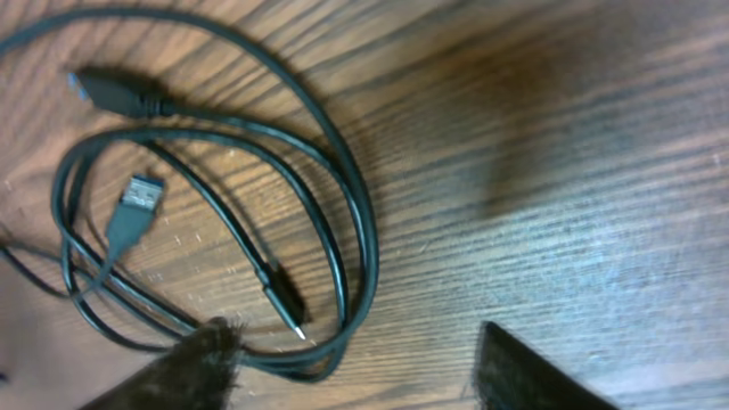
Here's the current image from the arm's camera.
Prompt: How far would my fingertips travel in a straight line to get to the plug seen at x=125, y=92 in meters?
Response: Approximately 0.109 meters.

